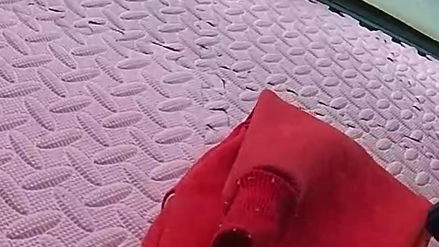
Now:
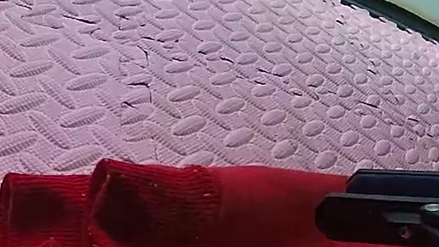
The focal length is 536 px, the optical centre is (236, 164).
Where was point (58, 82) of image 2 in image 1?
[151, 103]
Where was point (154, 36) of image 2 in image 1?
[230, 66]
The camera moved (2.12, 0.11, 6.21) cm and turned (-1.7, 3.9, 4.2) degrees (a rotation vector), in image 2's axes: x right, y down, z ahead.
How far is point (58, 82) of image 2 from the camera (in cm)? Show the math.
Same point in image 1: (151, 103)
Lens distortion: too large to triangulate
Depth by eye ≈ 33.5 cm
